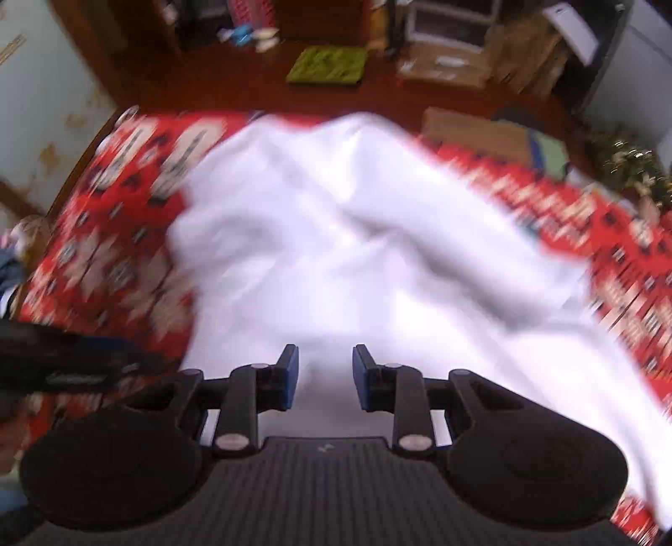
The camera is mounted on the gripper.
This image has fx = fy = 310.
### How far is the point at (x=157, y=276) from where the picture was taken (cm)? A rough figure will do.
About 28 centimeters.

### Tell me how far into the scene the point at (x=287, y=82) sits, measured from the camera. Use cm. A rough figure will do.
Approximately 112 centimeters.

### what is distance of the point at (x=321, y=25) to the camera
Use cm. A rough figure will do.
Around 113 centimeters.

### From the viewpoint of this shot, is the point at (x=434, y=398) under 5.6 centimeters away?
No.

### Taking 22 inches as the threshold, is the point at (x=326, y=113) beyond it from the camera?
Yes.

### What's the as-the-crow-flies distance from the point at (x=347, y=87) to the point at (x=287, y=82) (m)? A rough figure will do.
It comes to 0.26 meters.

